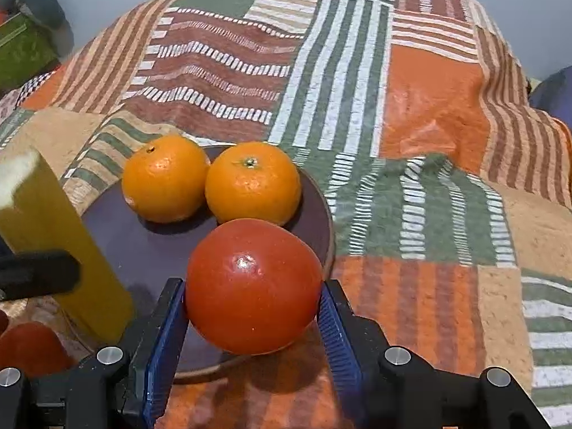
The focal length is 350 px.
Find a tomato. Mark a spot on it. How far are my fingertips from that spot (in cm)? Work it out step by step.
Where the fingertips would meet: pixel (252, 301), depth ≈ 12.9 cm
Tomato: pixel (255, 283), depth ≈ 10.1 cm
Ahead = object depth − fingertip depth = 10.1 − 12.9 = -2.8 cm
Right of the fingertips ≈ 0.0 cm
Down from the fingertips ≈ -1.3 cm
Total distance = √(ahead² + right² + down²) = √((-2.8)² + 0.0² + (-1.3)²) = 3.1 cm
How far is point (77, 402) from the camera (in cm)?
5.8
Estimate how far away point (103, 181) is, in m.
0.291
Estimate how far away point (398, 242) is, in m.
0.215
